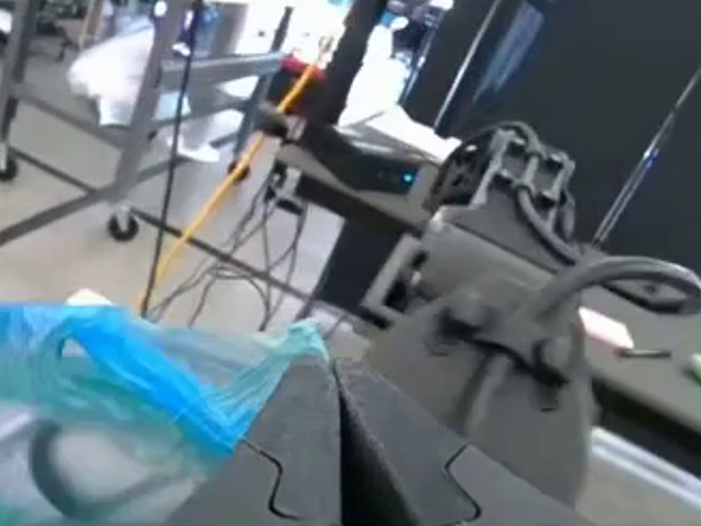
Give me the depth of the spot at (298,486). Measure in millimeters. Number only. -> 64
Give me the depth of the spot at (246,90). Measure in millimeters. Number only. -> 3559
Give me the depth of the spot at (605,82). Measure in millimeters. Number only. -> 2327
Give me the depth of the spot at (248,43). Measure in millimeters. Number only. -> 3346
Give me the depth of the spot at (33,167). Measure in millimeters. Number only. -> 3001
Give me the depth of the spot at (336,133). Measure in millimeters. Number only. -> 1031
